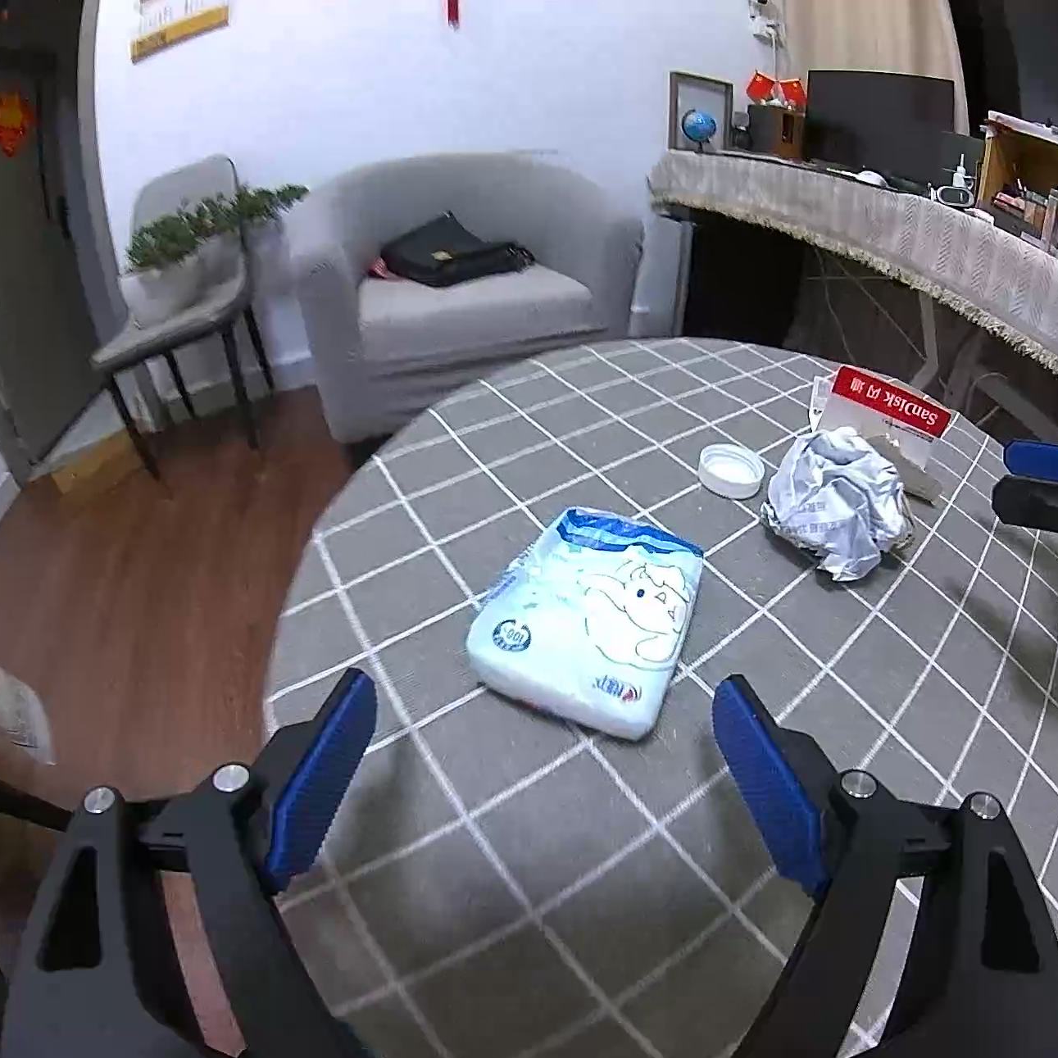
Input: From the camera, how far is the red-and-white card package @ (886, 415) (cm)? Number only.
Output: 22.4
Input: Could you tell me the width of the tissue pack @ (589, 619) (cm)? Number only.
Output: 5.9
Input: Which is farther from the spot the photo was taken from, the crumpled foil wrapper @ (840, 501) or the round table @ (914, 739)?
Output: crumpled foil wrapper
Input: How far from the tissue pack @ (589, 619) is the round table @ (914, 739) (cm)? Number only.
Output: 12.1
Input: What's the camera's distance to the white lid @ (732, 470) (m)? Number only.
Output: 0.215
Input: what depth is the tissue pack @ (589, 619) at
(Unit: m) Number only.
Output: 0.142
